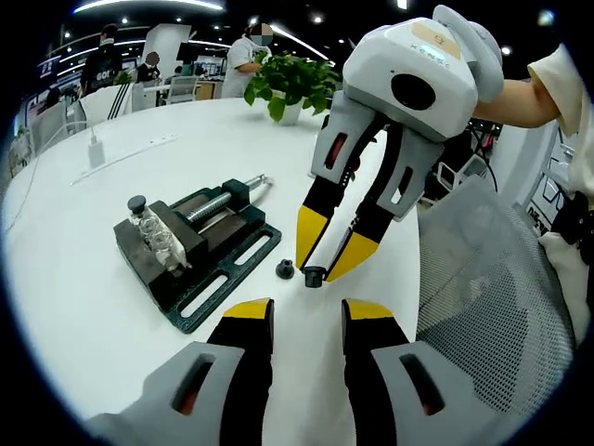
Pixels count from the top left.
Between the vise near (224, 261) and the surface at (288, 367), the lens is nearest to the surface at (288, 367).
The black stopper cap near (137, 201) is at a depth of 5 inches.
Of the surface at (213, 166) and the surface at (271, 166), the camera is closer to the surface at (213, 166).
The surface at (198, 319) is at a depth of 5 inches.
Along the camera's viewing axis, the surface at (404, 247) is 11 inches out.
